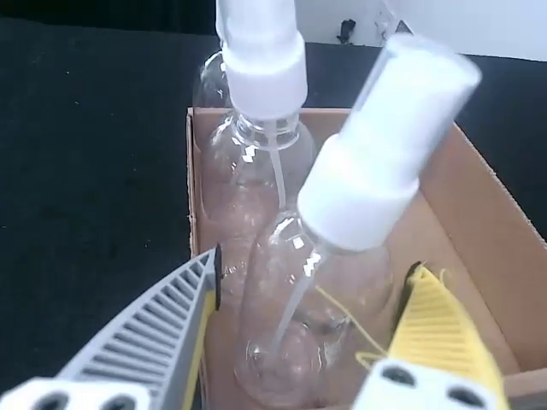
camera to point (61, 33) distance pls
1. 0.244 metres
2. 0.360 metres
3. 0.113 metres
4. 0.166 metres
2.

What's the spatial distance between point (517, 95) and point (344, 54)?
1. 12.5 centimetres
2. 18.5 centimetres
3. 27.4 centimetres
2.

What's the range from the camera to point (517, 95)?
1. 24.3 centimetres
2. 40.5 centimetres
2.

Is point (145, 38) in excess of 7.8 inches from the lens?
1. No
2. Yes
2.

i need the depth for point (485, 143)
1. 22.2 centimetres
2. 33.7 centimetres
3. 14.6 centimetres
2.

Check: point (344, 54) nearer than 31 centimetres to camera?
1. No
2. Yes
1.

